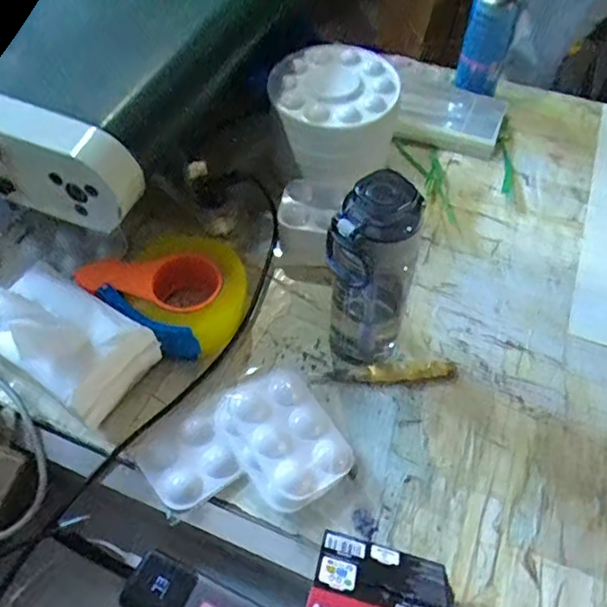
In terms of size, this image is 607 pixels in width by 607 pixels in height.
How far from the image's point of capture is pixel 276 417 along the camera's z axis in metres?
0.545

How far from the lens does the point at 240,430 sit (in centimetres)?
53.4

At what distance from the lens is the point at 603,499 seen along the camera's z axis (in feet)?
1.721

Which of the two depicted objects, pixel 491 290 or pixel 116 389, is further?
pixel 491 290

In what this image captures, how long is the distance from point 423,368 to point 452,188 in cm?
30.2

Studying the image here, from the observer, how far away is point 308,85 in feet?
2.411

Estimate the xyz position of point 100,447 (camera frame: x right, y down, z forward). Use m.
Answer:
(-0.198, 0.140, 0.548)

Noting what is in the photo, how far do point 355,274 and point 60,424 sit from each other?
33.3 cm

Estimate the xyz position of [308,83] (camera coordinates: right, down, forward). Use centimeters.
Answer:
(0.6, -28.8, 73.6)

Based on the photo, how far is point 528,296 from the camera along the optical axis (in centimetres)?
66.2

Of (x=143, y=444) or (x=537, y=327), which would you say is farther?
(x=537, y=327)

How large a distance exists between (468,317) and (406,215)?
228mm

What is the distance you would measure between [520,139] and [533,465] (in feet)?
1.729

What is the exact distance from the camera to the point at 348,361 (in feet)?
1.978

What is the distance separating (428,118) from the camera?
0.846 m

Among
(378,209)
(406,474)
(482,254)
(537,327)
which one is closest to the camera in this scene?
(378,209)

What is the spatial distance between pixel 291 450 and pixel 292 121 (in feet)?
1.333

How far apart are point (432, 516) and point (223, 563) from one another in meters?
0.210

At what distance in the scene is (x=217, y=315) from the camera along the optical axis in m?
0.619

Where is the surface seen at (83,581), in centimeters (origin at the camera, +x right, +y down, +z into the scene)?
(-20.8, 26.3, 53.1)

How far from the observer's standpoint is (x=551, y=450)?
55.0 cm

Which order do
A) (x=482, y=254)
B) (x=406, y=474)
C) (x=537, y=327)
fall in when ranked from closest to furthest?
1. (x=406, y=474)
2. (x=537, y=327)
3. (x=482, y=254)

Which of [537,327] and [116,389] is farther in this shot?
[537,327]
